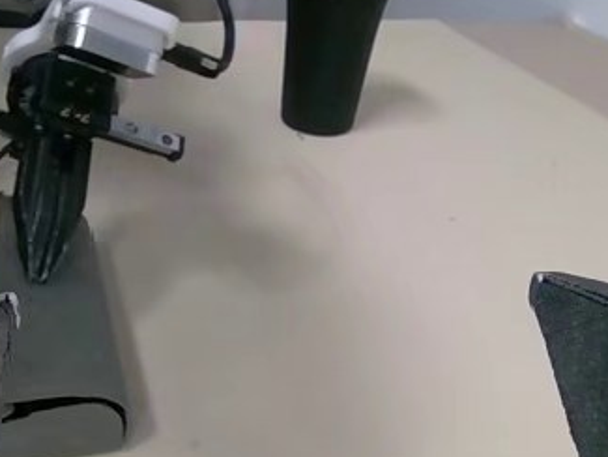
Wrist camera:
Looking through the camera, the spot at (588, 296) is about 0.095 m away.
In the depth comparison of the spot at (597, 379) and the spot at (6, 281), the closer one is the spot at (597, 379).
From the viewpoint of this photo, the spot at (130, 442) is 0.300 m away.
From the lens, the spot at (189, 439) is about 0.307 m away.
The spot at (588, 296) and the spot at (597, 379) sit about 0.010 m from each other.
